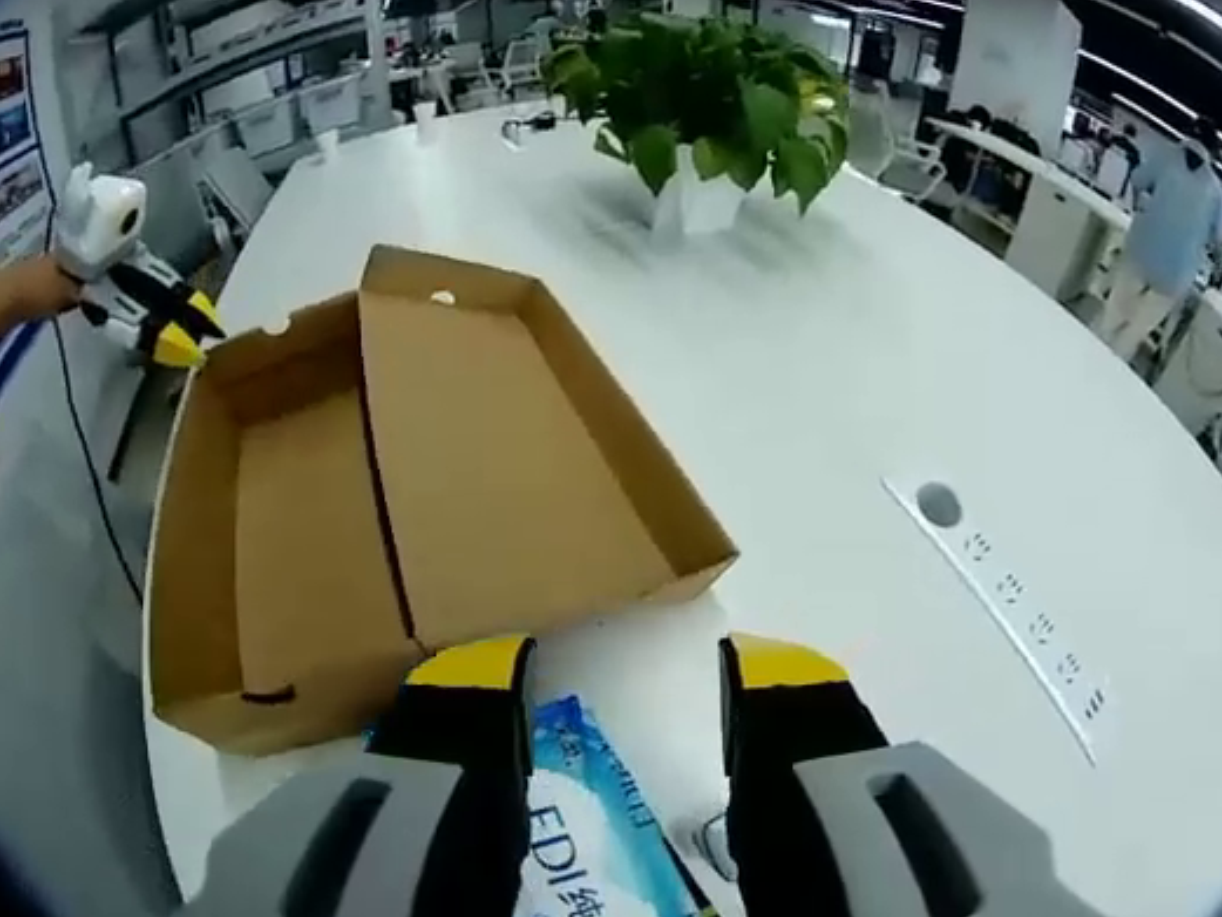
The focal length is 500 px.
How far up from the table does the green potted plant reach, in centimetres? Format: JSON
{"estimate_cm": 25.8}

